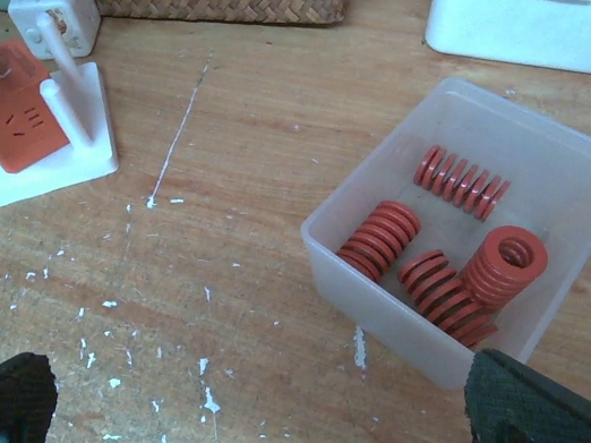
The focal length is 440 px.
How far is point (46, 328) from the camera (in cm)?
27.1
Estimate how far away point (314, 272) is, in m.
0.242
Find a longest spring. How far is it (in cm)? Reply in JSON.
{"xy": [464, 188], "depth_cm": 27.1}
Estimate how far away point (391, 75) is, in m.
0.368
